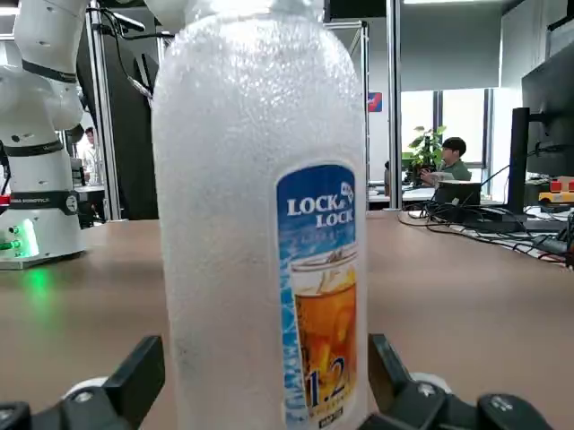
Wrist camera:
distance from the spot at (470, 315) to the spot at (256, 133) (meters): 0.388
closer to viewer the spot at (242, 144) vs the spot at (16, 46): spot at (242, 144)
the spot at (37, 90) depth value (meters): 0.661
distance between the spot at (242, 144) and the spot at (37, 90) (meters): 0.752
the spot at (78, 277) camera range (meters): 0.610
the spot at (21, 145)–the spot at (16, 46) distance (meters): 0.184
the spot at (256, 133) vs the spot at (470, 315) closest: spot at (256, 133)
